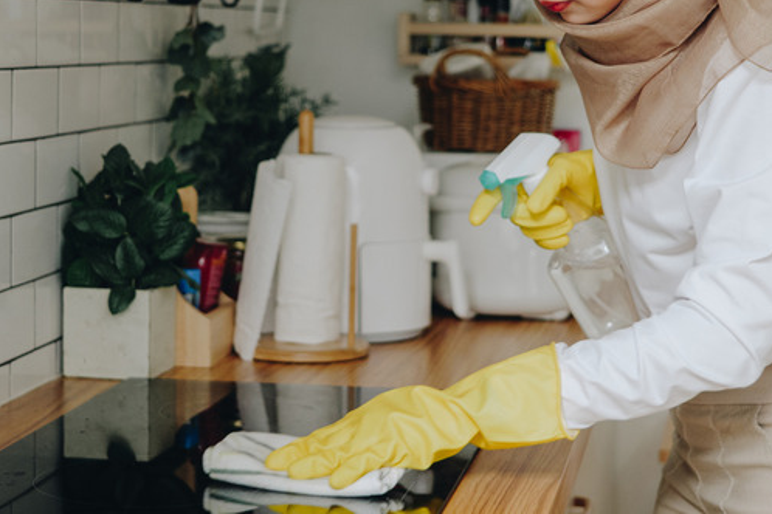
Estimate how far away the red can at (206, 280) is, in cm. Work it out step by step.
Edge pixels: (216, 241), (202, 312)
Real size ≈ 9.5 cm
Apparent size = √((216 - 202)² + (312 - 241)²) = 72 px
Focal length ≈ 1160 px
Distance from the camera = focal length · real size / apparent size = 1160 · 9.5 / 72 = 153.1 cm
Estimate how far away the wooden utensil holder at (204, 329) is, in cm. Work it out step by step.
Edge pixels: (179, 292), (178, 367)
Real size ≈ 9.7 cm
Apparent size = √((179 - 178)² + (367 - 292)²) = 75 px
Distance from the camera = focal length · real size / apparent size = 1160 · 9.7 / 75 = 150.0 cm
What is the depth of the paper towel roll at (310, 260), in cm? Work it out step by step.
Edge pixels: (314, 154), (308, 344)
Real size ≈ 25.4 cm
Apparent size = √((314 - 308)² + (344 - 154)²) = 190 px
Distance from the camera = focal length · real size / apparent size = 1160 · 25.4 / 190 = 155.1 cm
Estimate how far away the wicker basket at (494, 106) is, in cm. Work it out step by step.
Edge pixels: (415, 84), (557, 84)
Real size ≈ 24.3 cm
Apparent size = 557 - 415 = 142 px
Distance from the camera = focal length · real size / apparent size = 1160 · 24.3 / 142 = 198.5 cm
